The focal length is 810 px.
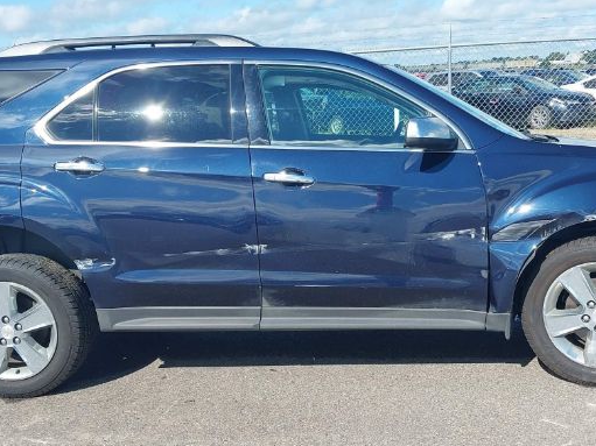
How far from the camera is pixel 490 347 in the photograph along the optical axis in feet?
16.0

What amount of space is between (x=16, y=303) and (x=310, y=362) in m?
1.67

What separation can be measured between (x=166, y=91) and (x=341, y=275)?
1.36 meters

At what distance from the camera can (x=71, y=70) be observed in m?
4.48

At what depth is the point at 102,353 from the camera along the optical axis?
517 centimetres

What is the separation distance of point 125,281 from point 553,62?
10.2 m

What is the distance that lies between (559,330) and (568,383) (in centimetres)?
32

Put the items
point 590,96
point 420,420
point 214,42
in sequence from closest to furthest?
point 420,420
point 214,42
point 590,96

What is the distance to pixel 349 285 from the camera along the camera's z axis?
13.9ft

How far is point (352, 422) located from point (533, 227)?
133cm

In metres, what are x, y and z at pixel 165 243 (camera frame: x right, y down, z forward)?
(-0.69, 0.11, 4.27)

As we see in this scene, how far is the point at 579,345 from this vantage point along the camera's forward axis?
14.0 feet

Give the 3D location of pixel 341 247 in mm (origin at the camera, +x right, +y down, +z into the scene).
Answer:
(223, 126, 4171)

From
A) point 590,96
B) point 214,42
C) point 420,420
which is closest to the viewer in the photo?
point 420,420

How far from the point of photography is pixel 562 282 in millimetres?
4120

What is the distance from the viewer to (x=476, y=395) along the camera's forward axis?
4.18 m

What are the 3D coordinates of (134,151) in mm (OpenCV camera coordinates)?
(-851, -372, 4291)

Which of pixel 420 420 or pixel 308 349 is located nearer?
pixel 420 420

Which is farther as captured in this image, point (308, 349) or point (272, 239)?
point (308, 349)

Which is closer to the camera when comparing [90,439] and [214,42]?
[90,439]

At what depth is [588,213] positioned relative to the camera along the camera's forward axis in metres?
4.02

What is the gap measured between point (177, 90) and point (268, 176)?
2.36 feet

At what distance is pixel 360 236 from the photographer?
4.15 metres
